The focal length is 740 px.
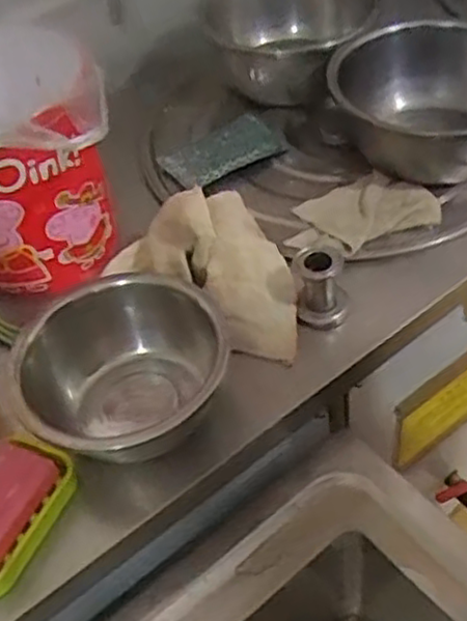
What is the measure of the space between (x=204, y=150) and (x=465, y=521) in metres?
0.93

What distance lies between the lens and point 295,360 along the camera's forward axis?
0.73 meters

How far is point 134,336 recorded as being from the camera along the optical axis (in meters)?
0.75

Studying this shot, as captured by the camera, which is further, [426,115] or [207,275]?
[426,115]

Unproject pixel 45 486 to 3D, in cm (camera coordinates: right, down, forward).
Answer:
(-16.3, 15.3, 64.7)

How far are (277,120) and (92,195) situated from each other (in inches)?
10.95

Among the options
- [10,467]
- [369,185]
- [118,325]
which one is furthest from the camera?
[369,185]

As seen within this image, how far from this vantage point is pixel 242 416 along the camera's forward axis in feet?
2.28

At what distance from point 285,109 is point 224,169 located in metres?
0.12

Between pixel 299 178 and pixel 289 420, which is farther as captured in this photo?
pixel 299 178

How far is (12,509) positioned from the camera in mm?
631

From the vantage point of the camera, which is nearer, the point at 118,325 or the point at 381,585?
the point at 118,325

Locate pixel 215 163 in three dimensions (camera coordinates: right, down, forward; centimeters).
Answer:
(-2.2, -18.1, 91.1)

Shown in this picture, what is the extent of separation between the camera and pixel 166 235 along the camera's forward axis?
0.80 meters

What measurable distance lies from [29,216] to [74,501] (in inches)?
11.18

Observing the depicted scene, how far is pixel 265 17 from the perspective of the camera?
3.378 ft

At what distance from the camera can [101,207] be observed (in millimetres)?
815

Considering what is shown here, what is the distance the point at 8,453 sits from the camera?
655mm

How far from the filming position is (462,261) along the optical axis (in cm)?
79.3

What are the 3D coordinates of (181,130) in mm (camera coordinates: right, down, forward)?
(-71, -247, 1022)

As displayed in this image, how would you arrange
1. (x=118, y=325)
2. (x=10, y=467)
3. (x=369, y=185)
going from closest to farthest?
(x=10, y=467), (x=118, y=325), (x=369, y=185)

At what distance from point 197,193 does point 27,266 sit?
196mm

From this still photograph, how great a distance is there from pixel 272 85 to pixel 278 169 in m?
0.10
